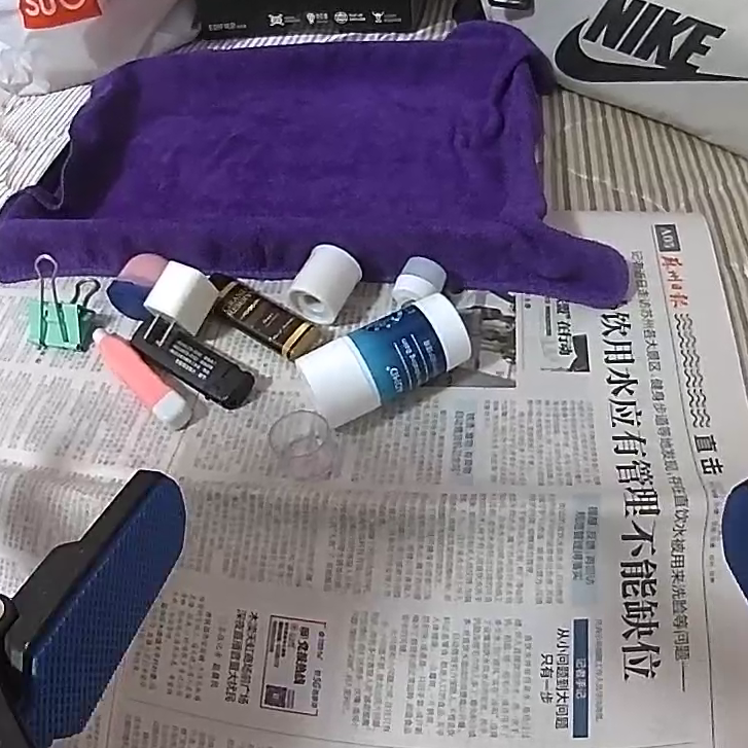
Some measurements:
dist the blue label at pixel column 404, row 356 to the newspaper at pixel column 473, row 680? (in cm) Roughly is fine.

It comes to 14 cm.

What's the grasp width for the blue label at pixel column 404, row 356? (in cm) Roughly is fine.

About 3 cm, judging by the image.

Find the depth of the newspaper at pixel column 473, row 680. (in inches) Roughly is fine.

8 in.

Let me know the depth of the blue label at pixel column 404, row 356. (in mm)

The camera is 277 mm from the blue label at pixel column 404, row 356.

